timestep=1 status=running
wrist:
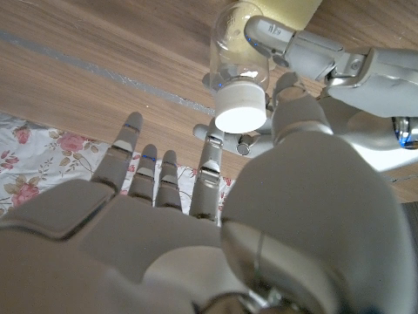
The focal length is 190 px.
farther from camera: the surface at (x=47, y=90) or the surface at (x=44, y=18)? The surface at (x=47, y=90)
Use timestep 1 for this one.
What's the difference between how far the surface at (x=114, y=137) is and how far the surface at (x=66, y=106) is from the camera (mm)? Around 98 millimeters
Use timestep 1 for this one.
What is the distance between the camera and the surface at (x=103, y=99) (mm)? Around 359 millimeters
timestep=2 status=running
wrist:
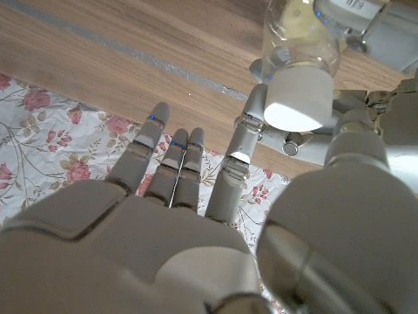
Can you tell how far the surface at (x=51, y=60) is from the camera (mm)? Around 372 millimeters
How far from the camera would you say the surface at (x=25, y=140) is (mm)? Around 462 millimeters
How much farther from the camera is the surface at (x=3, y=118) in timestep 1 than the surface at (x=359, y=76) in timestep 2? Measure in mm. 166 millimeters
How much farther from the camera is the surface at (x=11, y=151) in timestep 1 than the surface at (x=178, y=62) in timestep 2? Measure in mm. 113 millimeters
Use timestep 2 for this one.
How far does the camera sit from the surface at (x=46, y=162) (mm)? Around 470 millimeters
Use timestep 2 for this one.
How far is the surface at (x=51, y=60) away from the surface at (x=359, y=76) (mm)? Around 518 millimeters
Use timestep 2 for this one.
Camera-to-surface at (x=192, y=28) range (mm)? Around 249 millimeters
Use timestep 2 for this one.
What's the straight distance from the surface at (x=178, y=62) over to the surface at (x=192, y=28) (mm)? Around 64 millimeters
